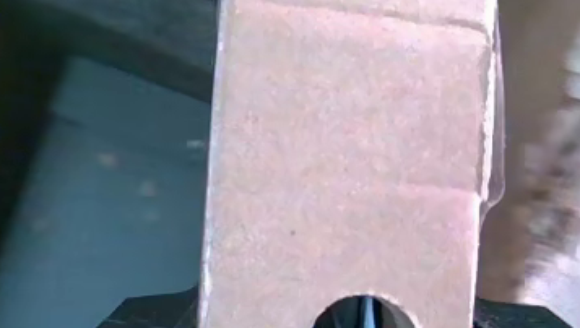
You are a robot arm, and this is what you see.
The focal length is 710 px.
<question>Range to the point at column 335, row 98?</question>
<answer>134mm.</answer>
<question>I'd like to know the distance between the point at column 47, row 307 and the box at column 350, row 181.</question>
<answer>374mm.</answer>
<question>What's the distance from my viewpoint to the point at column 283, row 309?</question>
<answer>128mm.</answer>
